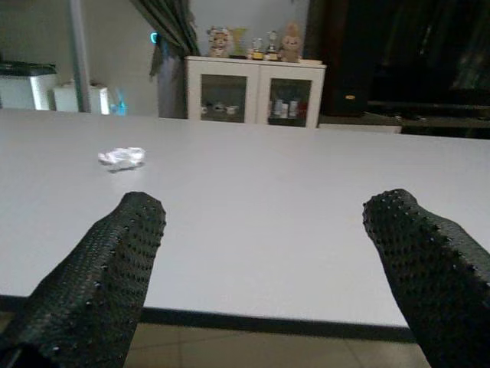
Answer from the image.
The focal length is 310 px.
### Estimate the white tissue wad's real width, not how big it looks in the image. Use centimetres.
3.3 cm or so.

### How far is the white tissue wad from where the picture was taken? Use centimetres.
Close to 45.9 cm.

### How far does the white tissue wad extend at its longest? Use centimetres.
It's about 6.6 cm long.

